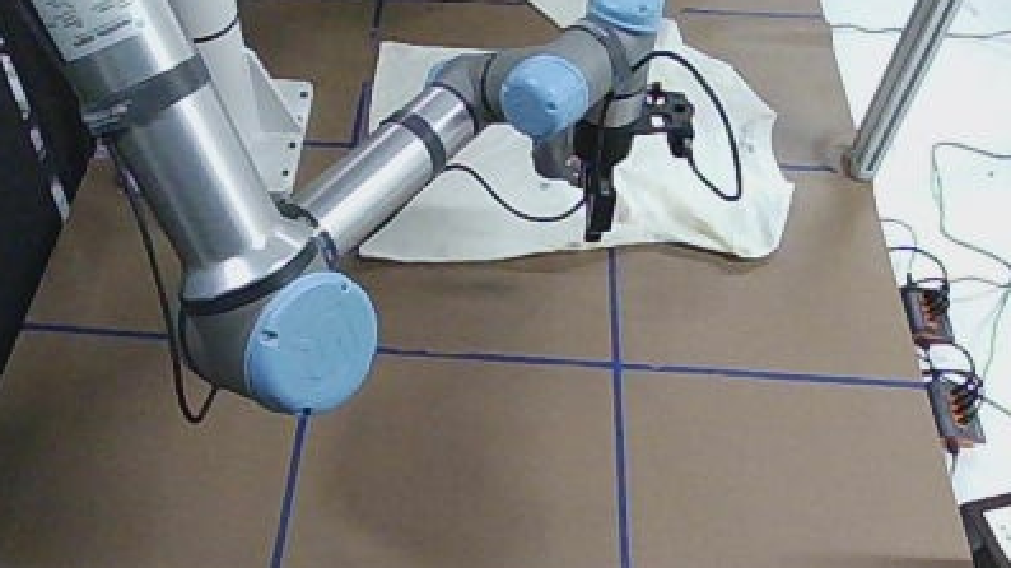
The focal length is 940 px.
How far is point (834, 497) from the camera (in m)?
1.122
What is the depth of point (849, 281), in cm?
132.1
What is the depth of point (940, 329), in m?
1.377
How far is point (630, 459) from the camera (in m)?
1.156
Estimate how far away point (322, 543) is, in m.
1.092
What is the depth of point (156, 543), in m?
1.088
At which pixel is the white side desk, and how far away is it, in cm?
(976, 159), 161.8 cm
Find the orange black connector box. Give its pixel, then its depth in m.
(925, 306), 1.380 m
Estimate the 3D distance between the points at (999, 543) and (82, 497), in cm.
110.2
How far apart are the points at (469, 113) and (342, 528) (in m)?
0.489
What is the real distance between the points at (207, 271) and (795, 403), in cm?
81.3
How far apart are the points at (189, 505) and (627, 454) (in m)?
0.534
